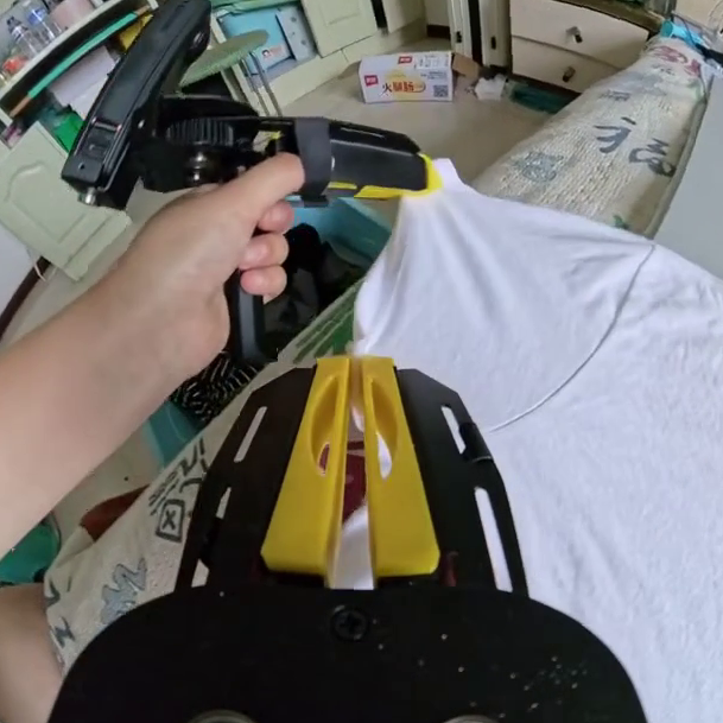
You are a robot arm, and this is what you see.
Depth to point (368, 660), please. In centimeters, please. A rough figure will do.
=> Depth: 4 cm.
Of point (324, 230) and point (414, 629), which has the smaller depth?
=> Point (414, 629) is the nearer one.
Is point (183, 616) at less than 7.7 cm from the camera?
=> Yes
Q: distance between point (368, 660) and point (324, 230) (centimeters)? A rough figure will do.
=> Roughly 98 cm.
